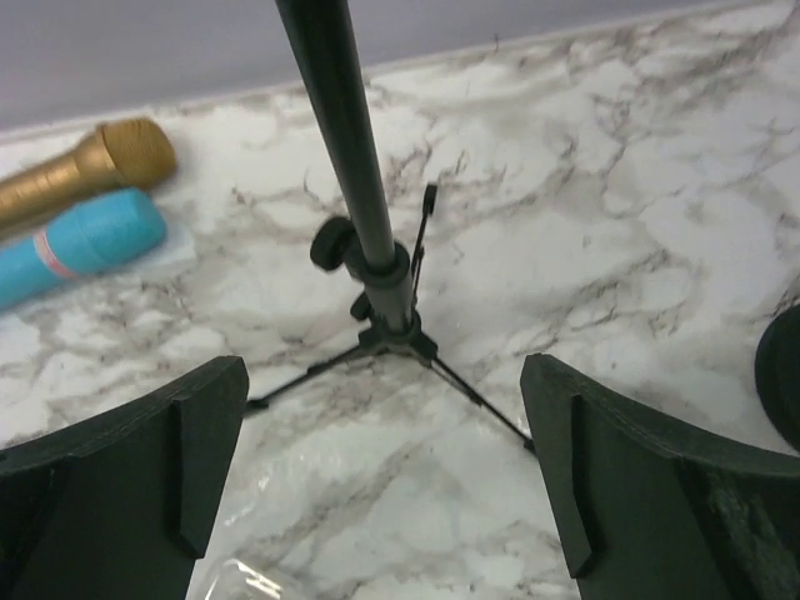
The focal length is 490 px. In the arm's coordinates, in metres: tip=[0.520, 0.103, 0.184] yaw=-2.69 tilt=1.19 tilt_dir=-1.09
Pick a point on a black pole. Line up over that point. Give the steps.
Black pole: pixel (318, 25)
Where the gripper would land: (413, 416)
Offset right in the image: about -0.001 m
Offset up in the image: about 0.045 m
Image right, in the arm's axes = (cos(yaw), sin(yaw)) = (cos(-2.69), sin(-2.69)) = (-0.900, -0.436)
Image up, in the arm's axes = (-sin(yaw), cos(yaw)) = (0.436, -0.900)
Move = offset right * image right + offset up * image up = -0.001 * (-0.900, -0.436) + 0.045 * (0.436, -0.900) = (0.021, -0.040) m
Goal = tip + move = (0.520, 0.103) + (0.021, -0.040) = (0.541, 0.063) m
Length of the move = sqrt(0.021^2 + (-0.040)^2) = 0.045 m
Lined up already (within 0.02 m)? 0.045 >= 0.02, so no
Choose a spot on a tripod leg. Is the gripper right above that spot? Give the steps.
Tripod leg: pixel (256, 405)
Where the gripper would land: (413, 416)
Offset right in the image: about -0.100 m
Offset up in the image: about 0.009 m
Image right, in the arm's axes = (cos(yaw), sin(yaw)) = (cos(-2.69), sin(-2.69)) = (-0.900, -0.436)
Image up, in the arm's axes = (-sin(yaw), cos(yaw)) = (0.436, -0.900)
Move = offset right * image right + offset up * image up = -0.100 * (-0.900, -0.436) + 0.009 * (0.436, -0.900) = (0.094, 0.036) m
Goal = tip + move = (0.520, 0.103) + (0.094, 0.036) = (0.614, 0.139) m
Length of the move = sqrt(0.094^2 + 0.036^2) = 0.101 m
Lined up (within 0.02 m)? 0.101 >= 0.02, so no
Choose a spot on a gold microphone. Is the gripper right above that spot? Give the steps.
Gold microphone: pixel (129, 153)
Where the gripper would land: (413, 416)
Offset right in the image: about -0.185 m
Offset up in the image: about 0.171 m
Image right, in the arm's axes = (cos(yaw), sin(yaw)) = (cos(-2.69), sin(-2.69)) = (-0.900, -0.436)
Image up, in the arm's axes = (-sin(yaw), cos(yaw)) = (0.436, -0.900)
Move = offset right * image right + offset up * image up = -0.185 * (-0.900, -0.436) + 0.171 * (0.436, -0.900) = (0.241, -0.073) m
Goal = tip + move = (0.520, 0.103) + (0.241, -0.073) = (0.761, 0.030) m
Length of the move = sqrt(0.241^2 + (-0.073)^2) = 0.252 m
Lined up (within 0.02 m)? 0.252 >= 0.02, so no
